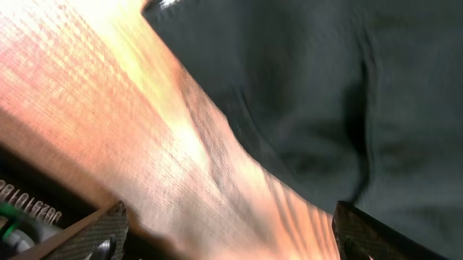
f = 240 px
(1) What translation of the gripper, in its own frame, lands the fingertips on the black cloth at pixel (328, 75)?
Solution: right: 1.9 in; up: 1.8 in; forward: 1.8 in
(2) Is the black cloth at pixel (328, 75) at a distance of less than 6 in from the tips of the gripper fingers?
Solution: yep
